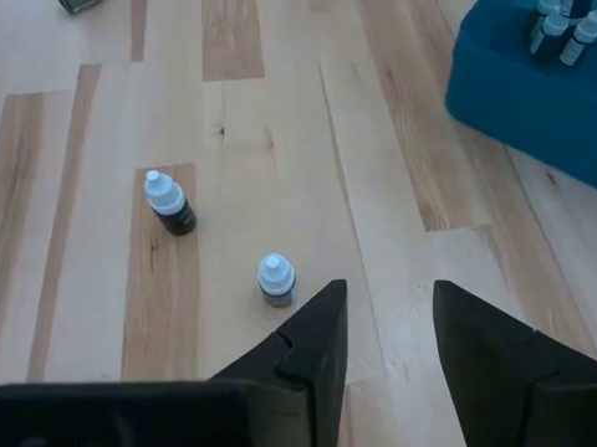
**gripper close to the small bottle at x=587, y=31: should it move right or left to back off?
A) right B) left**
B

**For the white cap at x=277, y=273, the stationary target, which direction must the small bottle be moved horizontally in the image?
A) left B) right**
A

**quick one: in the image, would the white cap at x=277, y=273 go down or up to get to the small bottle?
A) up B) down**
A

**to bring the small bottle to the white cap at x=277, y=273, closer to camera or farther from camera?
A) farther B) closer**
B

